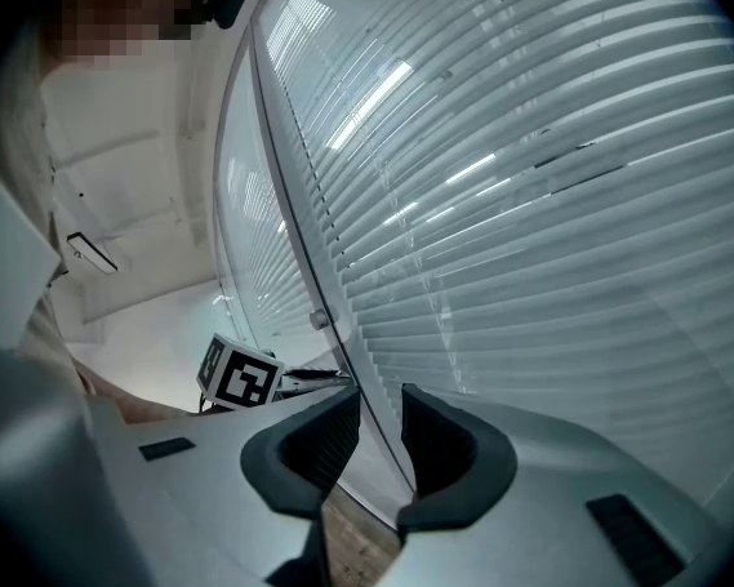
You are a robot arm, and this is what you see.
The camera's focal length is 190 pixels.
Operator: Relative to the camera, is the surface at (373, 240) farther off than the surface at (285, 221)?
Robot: No.
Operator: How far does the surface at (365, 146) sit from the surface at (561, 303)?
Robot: Straight line: 255 mm.
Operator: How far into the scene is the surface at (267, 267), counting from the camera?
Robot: 548 mm from the camera.
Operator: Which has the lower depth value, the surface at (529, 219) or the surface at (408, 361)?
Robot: The surface at (529, 219), by the look of it.
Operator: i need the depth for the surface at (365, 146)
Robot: Somewhere near 199 mm.
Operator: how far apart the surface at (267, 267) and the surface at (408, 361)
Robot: approx 488 mm
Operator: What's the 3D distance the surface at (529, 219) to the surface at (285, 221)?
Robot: ~336 mm
